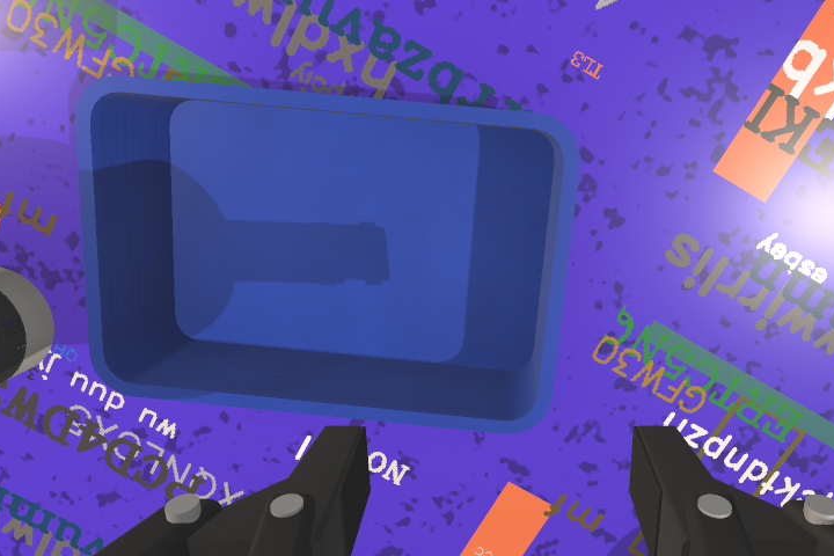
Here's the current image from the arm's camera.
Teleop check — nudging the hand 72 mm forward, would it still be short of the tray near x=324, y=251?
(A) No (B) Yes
(B)

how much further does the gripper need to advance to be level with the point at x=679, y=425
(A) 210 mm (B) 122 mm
(B)

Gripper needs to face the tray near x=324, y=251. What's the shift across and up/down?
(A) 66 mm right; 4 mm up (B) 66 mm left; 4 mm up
(B)

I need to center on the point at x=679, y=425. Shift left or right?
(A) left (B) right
(B)

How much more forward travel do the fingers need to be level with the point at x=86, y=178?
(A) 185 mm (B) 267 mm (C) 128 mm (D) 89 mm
(D)

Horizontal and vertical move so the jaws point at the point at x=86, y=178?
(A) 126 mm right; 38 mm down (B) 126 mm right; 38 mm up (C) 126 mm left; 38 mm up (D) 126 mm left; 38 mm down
(C)

